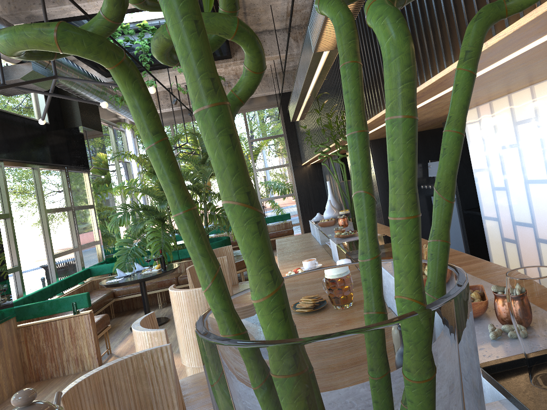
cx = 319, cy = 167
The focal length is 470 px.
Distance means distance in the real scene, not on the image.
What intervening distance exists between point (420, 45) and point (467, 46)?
2.35 meters

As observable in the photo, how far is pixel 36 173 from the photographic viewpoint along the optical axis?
7160 mm

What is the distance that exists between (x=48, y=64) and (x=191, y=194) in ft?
12.4

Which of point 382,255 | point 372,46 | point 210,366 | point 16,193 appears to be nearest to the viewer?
point 210,366

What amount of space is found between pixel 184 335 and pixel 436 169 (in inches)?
165

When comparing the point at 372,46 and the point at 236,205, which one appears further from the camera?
the point at 372,46

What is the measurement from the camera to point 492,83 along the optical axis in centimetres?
292

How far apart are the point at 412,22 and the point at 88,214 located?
7.29 meters

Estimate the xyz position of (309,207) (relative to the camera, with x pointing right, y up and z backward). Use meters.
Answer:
(-0.26, -1.09, -12.62)

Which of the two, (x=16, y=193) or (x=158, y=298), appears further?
(x=158, y=298)

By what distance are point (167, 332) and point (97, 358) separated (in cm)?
107

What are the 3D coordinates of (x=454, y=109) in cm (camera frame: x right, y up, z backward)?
(11, 5, -38)

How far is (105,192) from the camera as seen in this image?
28.9 feet

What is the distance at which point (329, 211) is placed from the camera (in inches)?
171

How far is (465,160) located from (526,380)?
490 centimetres

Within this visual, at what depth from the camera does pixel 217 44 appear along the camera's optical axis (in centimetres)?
50

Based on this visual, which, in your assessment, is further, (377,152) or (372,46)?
(377,152)

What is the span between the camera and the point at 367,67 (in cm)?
393

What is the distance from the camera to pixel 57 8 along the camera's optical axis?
16.9ft

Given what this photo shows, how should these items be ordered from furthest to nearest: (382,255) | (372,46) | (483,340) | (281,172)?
(281,172), (372,46), (382,255), (483,340)

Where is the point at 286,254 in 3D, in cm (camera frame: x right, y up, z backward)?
(-28, -75, -405)

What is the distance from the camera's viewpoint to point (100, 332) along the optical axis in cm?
559

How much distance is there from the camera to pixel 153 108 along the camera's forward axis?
38 centimetres
